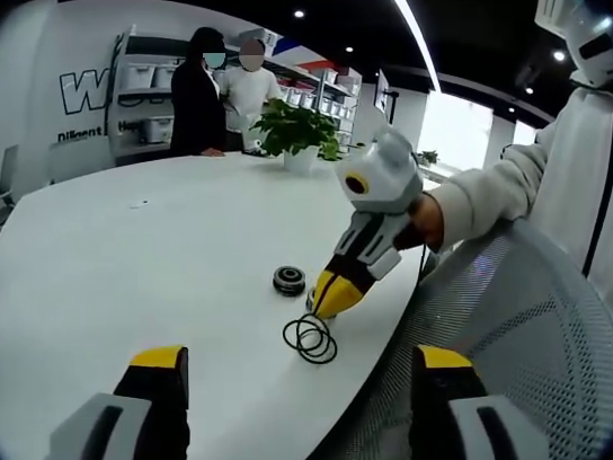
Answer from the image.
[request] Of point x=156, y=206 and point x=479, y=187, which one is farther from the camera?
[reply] Point x=156, y=206.
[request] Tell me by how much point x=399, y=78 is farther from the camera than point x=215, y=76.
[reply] ~2680 millimetres.
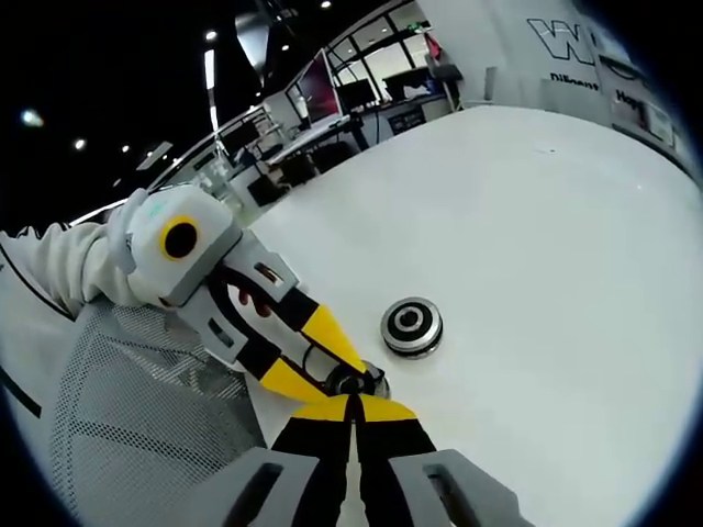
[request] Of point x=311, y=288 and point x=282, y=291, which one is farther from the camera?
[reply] Point x=311, y=288.
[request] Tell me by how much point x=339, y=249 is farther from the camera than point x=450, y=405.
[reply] ~162 millimetres.
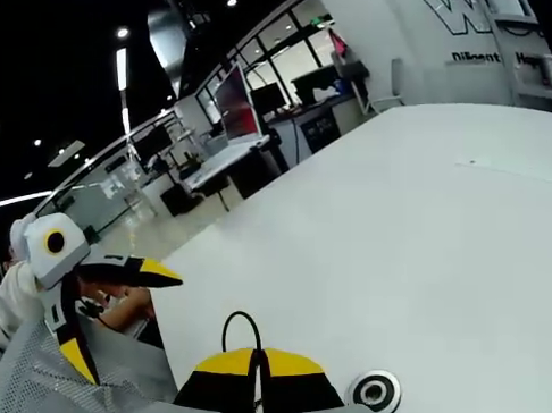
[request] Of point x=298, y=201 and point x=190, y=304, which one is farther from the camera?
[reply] Point x=298, y=201.
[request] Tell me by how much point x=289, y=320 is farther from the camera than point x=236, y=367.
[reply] ~168 millimetres.
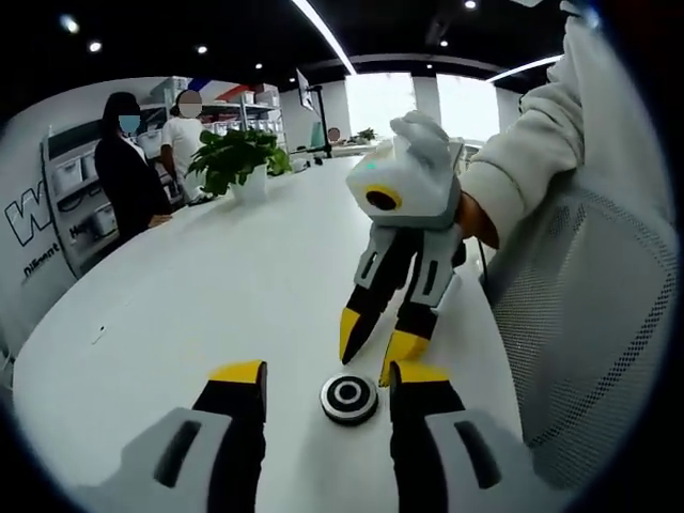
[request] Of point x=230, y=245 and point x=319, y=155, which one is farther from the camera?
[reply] Point x=319, y=155.
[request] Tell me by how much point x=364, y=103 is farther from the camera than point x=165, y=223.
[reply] ~3595 millimetres.
